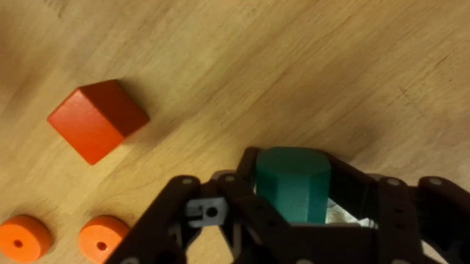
Q: Is the breadth of the orange block at 97,121 smaller than 10 cm? Write 1 for yes and 0 for no.
A: 1
Q: In the actual world, the green block at 293,183 is how far from the orange block at 97,121, in centimeters?
A: Measured in 3D, the distance from the green block at 293,183 to the orange block at 97,121 is 10 cm.
